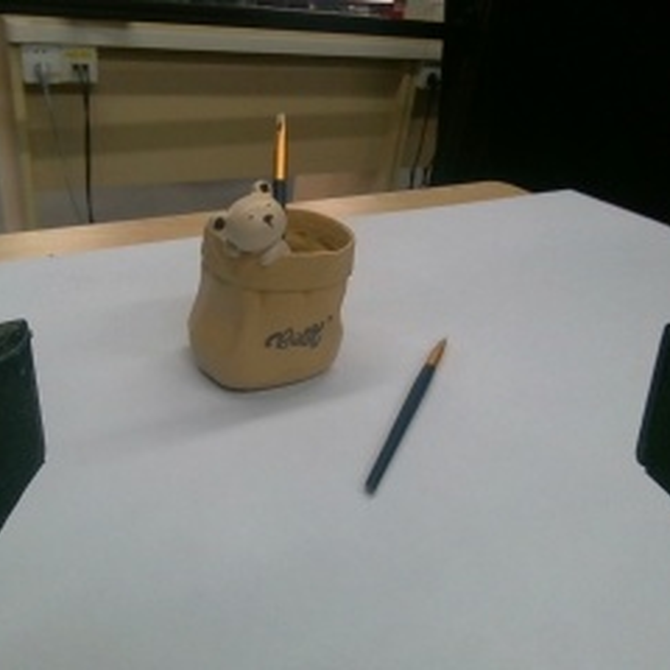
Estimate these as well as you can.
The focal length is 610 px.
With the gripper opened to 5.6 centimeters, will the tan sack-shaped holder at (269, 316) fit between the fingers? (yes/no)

no

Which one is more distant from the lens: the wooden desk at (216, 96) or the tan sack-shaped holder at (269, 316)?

The more distant is the wooden desk.

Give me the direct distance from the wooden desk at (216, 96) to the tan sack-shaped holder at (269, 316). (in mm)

About 1506 millimeters, straight-line.

